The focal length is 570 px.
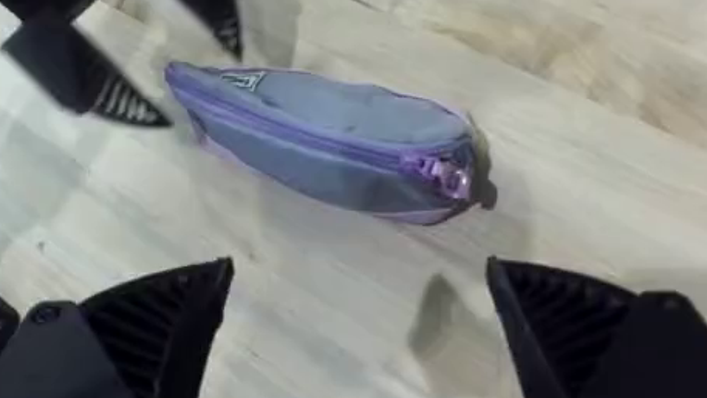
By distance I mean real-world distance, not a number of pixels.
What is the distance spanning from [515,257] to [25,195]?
1.463 feet

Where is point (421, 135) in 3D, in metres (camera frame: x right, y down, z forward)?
(0.040, -0.037, 0.331)

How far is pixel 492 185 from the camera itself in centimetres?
38.2

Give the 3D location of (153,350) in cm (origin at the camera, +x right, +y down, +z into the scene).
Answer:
(-4.8, 3.7, 13.6)

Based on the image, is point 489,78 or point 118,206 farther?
point 118,206

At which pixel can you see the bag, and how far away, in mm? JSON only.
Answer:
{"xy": [334, 135], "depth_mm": 321}

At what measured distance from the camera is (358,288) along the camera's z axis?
407 millimetres

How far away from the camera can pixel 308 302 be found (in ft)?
1.38

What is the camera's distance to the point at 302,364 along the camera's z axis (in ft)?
1.36

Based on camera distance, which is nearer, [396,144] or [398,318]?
[396,144]

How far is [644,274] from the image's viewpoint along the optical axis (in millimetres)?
344

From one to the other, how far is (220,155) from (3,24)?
295 millimetres

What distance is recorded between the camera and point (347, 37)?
0.43m

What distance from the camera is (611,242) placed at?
35.2 centimetres

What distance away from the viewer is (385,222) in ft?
1.33

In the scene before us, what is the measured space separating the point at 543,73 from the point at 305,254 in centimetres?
21.0

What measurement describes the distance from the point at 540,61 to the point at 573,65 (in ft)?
0.07

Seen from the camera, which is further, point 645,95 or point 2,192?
point 2,192
